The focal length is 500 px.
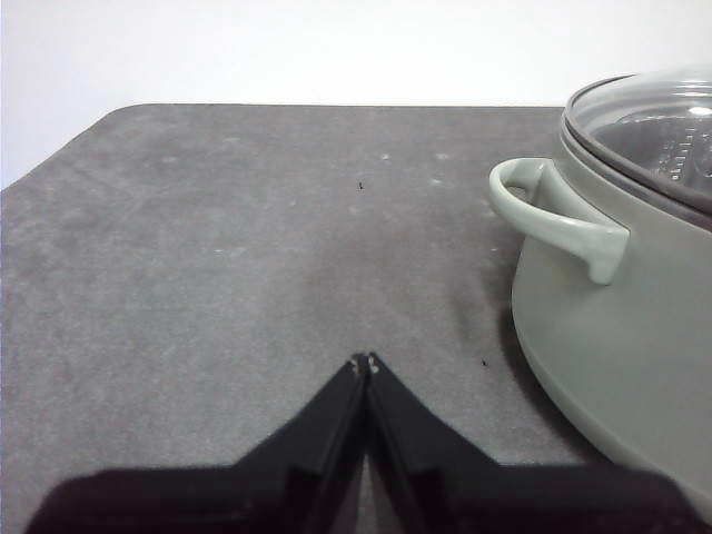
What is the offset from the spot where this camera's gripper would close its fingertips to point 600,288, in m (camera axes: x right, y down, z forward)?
(0.094, -0.019, 0.069)

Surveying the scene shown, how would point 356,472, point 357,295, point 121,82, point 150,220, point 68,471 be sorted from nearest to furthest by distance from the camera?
point 356,472 < point 68,471 < point 357,295 < point 150,220 < point 121,82

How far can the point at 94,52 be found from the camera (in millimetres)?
698

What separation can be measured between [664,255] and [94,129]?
675mm

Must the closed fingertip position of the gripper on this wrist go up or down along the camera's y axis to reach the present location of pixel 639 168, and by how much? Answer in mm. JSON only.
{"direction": "up", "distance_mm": 63}

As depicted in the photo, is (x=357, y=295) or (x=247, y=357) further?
(x=357, y=295)

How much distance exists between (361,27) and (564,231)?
0.593 metres

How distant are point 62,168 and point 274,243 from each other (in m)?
0.288

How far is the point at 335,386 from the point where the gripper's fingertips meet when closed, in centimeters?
2.5

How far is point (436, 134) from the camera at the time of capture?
0.639m

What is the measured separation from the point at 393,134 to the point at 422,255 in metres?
0.288

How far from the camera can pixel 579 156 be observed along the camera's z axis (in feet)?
0.702

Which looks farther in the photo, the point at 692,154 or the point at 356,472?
the point at 692,154

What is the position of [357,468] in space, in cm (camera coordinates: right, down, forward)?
(-0.2, 4.5, 11.4)

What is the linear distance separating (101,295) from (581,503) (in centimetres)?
36.1

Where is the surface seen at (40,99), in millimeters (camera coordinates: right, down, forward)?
(-464, -241, 726)

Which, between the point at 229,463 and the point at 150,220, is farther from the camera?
the point at 150,220

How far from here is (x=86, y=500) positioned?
0.053m

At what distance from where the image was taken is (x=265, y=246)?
407 mm

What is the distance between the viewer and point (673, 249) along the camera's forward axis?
6.81 inches

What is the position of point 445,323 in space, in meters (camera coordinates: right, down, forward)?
(0.053, 0.036, 0.330)

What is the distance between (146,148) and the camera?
58.7 cm

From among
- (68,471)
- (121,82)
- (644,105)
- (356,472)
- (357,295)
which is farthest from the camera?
(121,82)

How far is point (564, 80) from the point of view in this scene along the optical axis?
72.8cm

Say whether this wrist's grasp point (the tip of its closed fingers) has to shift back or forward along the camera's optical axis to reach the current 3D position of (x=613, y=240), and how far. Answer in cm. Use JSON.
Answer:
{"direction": "forward", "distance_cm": 5.4}

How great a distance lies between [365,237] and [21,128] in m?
0.624

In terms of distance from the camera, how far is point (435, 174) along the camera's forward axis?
532 millimetres
